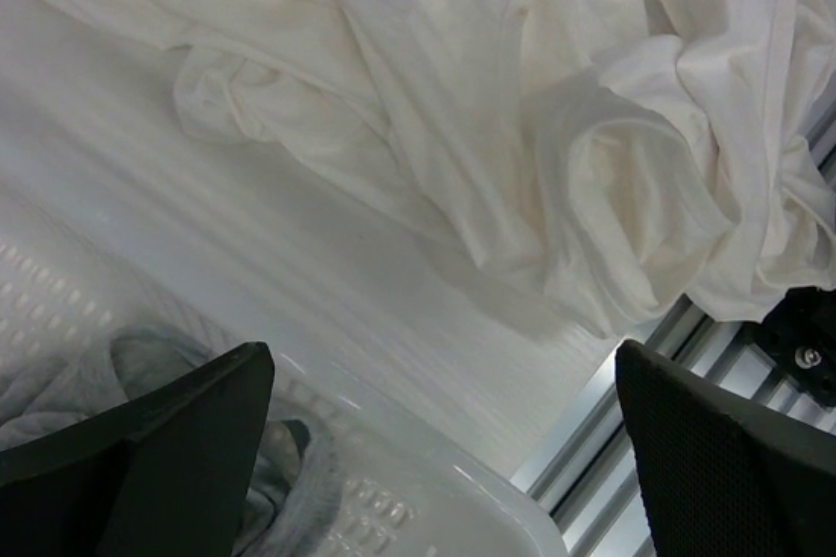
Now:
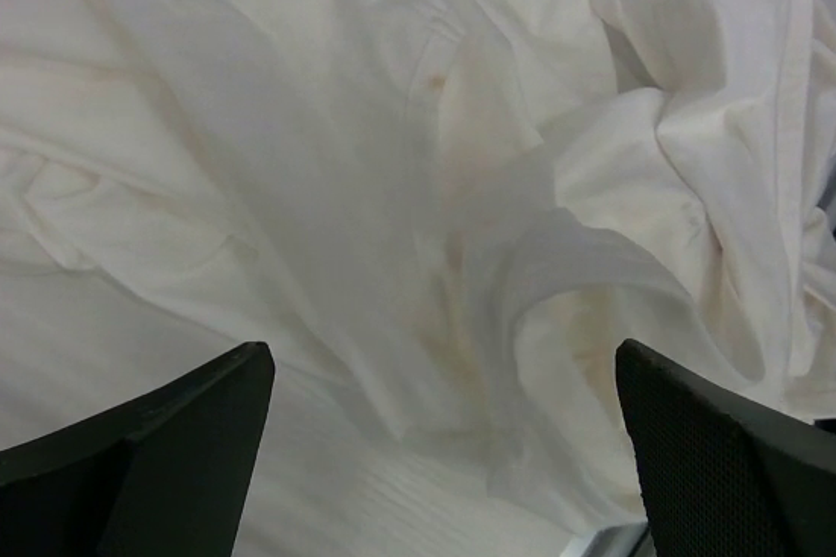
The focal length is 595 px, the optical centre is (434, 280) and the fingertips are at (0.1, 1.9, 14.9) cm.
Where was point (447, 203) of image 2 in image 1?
[523, 99]
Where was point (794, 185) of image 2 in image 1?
[776, 108]
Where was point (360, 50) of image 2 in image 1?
out of view
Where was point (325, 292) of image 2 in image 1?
[437, 158]
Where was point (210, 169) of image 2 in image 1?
[360, 69]
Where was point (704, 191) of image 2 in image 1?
[709, 108]
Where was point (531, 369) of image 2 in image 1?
[577, 198]
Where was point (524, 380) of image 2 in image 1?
[574, 202]
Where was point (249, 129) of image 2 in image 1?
[395, 39]
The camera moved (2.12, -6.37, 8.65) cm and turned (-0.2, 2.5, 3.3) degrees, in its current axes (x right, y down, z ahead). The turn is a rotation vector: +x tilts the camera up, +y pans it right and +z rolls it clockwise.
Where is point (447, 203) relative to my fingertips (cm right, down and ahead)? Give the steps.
In image 1: (523, 99)
Lens distortion: small
With the camera's turn undone = (523, 99) rotated by (0.2, -2.5, -3.3) degrees = (486, 94)
Parallax in y = 94 − 203 = -109 px
Pixels from centre = 94 − 280 = -186 px
Depth = (focal length × move down − pixels from centre × move ahead) / parallax = (595 × (-6.37) − (-186) × 8.65) / (-109) = (-3790.15 − (-1608.9)) / (-109) = -2181.25 / (-109) = 20.0 cm
Right of the camera = (x − centre x) × depth / focal length = (447 − 434) × 20.0 / 595 = 0.4 cm
Down from the camera = (y − centre y) × depth / focal length = (203 − 280) × 20.0 / 595 = -2.6 cm
Offset = (right, down, depth) − fingertips = (0.4, -2.6, 20.0) − (0.1, 1.9, 14.9) = (0.3, -4.5, 5.1) cm
Would the fingertips close on that exact spot? no
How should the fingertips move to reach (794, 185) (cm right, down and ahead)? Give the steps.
In image 1: (776, 108)
Lens distortion: small
With the camera's turn undone = (776, 108) rotated by (0.2, -2.5, -3.3) degrees = (732, 92)
Parallax in y = 92 − 185 = -93 px
Pixels from centre = 92 − 280 = -188 px
Depth = (focal length × move down − pixels from centre × move ahead) / parallax = (595 × (-6.37) − (-188) × 8.65) / (-93) = (-3790.15 − (-1626.2)) / (-93) = -2163.95 / (-93) = 23.3 cm
Right of the camera ≈ 14.3 cm
Down from the camera ≈ -3.7 cm
Offset = (right, down, depth) − fingertips = (14.3, -3.7, 23.3) − (0.1, 1.9, 14.9) = (14.2, -5.6, 8.4) cm
Would the fingertips close on that exact spot? no
